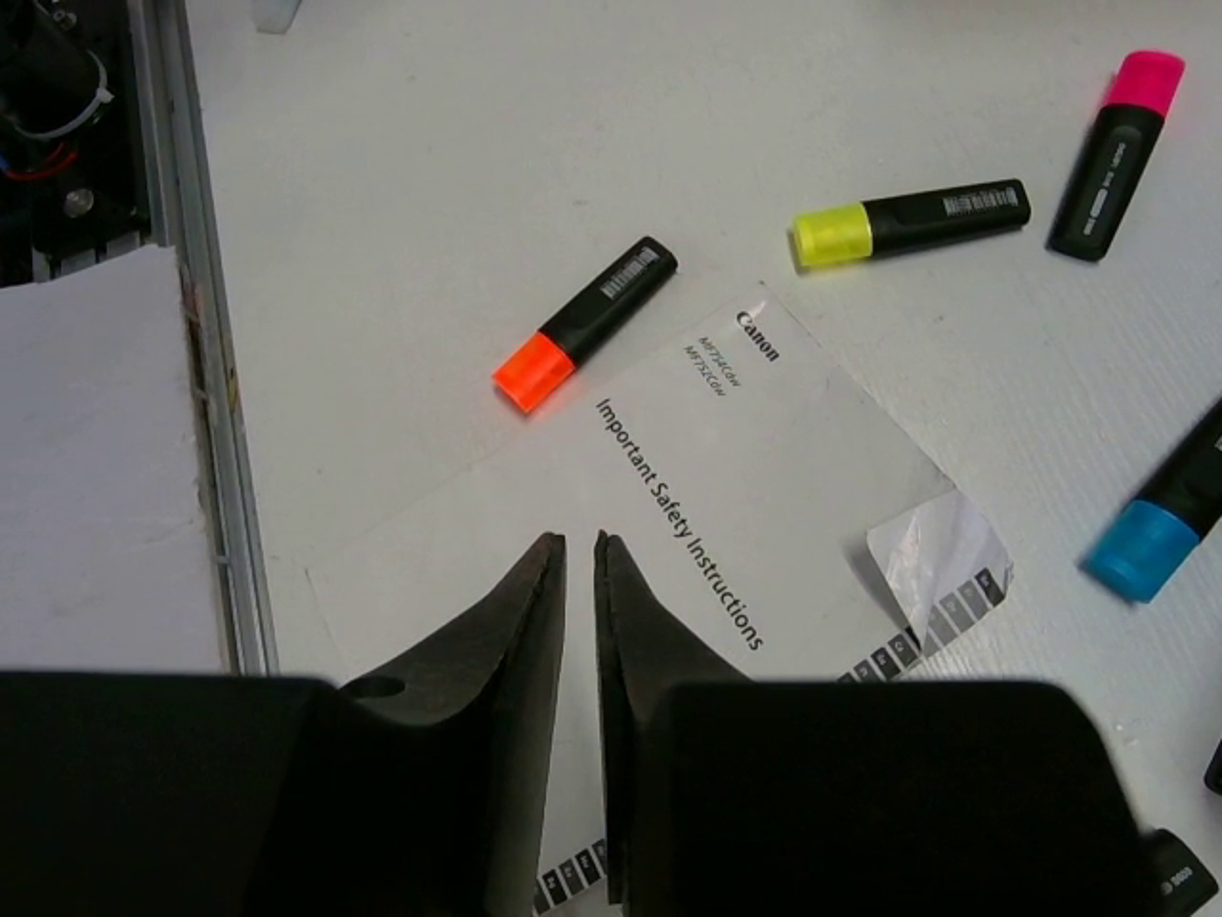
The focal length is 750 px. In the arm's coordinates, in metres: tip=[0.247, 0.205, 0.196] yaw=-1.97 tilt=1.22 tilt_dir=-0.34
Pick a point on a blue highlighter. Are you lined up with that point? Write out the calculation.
Blue highlighter: pixel (1173, 511)
Spot straight below the gripper: (659, 645)
Gap right in the image ≈ 0.204 m
Gap up in the image ≈ 0.047 m
Image right, in the arm's axes = (cos(yaw), sin(yaw)) = (cos(-1.97), sin(-1.97)) = (-0.389, -0.921)
Image up, in the arm's axes = (-sin(yaw), cos(yaw)) = (0.921, -0.389)
Move = gap right × image right + gap up × image up = 0.204 × (-0.389, -0.921) + 0.047 × (0.921, -0.389) = (-0.036, -0.206) m
Target = tip + move = (0.247, 0.205) + (-0.036, -0.206) = (0.211, -0.001) m
Length of the move = √((-0.036)² + (-0.206)²) = 0.209 m
Lined up (within 0.02 m)? 0.209 ≥ 0.02, so no
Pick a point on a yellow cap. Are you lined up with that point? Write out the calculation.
Yellow cap: pixel (829, 237)
Spot straight below the gripper: (659, 645)
Gap right in the image ≈ 0.084 m
Gap up in the image ≈ 0.183 m
Image right, in the arm's axes = (cos(yaw), sin(yaw)) = (cos(-1.97), sin(-1.97)) = (-0.389, -0.921)
Image up, in the arm's axes = (-sin(yaw), cos(yaw)) = (0.921, -0.389)
Move = gap right × image right + gap up × image up = 0.084 × (-0.389, -0.921) + 0.183 × (0.921, -0.389) = (0.136, -0.149) m
Target = tip + move = (0.247, 0.205) + (0.136, -0.149) = (0.383, 0.056) m
Length of the move = √(0.136² + (-0.149)²) = 0.202 m
Lined up (within 0.02 m)? 0.202 ≥ 0.02, so no
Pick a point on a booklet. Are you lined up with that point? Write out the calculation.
Booklet: pixel (783, 516)
Spot straight below the gripper: (659, 645)
Gap right in the image ≈ 0.054 m
Gap up in the image ≈ 0.049 m
Image right, in the arm's axes = (cos(yaw), sin(yaw)) = (cos(-1.97), sin(-1.97)) = (-0.389, -0.921)
Image up, in the arm's axes = (-sin(yaw), cos(yaw)) = (0.921, -0.389)
Move = gap right × image right + gap up × image up = 0.054 × (-0.389, -0.921) + 0.049 × (0.921, -0.389) = (0.024, -0.069) m
Target = tip + move = (0.247, 0.205) + (0.024, -0.069) = (0.271, 0.136) m
Length of the move = √(0.024² + (-0.069)²) = 0.073 m
Lined up (within 0.02 m)? 0.073 ≥ 0.02, so no
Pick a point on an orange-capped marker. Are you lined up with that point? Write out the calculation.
Orange-capped marker: pixel (575, 333)
Spot straight below the gripper: (659, 645)
Gap right in the image ≈ -0.036 m
Gap up in the image ≈ 0.143 m
Image right, in the arm's axes = (cos(yaw), sin(yaw)) = (cos(-1.97), sin(-1.97)) = (-0.389, -0.921)
Image up, in the arm's axes = (-sin(yaw), cos(yaw)) = (0.921, -0.389)
Move = gap right × image right + gap up × image up = -0.036 × (-0.389, -0.921) + 0.143 × (0.921, -0.389) = (0.146, -0.022) m
Target = tip + move = (0.247, 0.205) + (0.146, -0.022) = (0.393, 0.183) m
Length of the move = √(0.146² + (-0.022)²) = 0.148 m
Lined up (within 0.02 m)? 0.148 ≥ 0.02, so no
